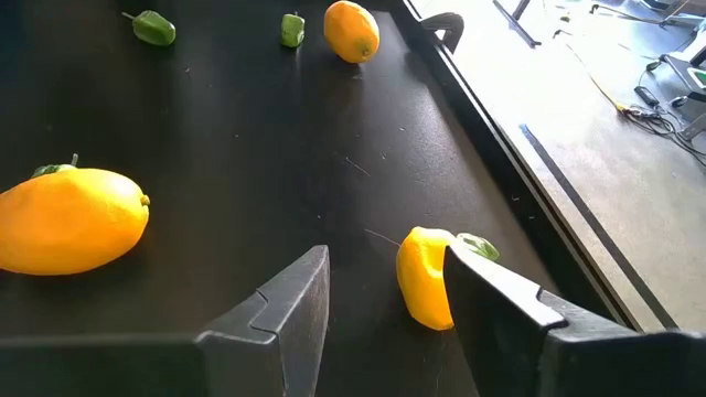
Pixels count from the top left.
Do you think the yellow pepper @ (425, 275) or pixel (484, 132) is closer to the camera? the yellow pepper @ (425, 275)
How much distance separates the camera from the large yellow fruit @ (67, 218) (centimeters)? ~18.3 cm
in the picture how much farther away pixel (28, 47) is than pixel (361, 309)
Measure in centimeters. ~7.1 cm
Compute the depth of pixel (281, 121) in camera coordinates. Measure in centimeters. ~33.9 cm
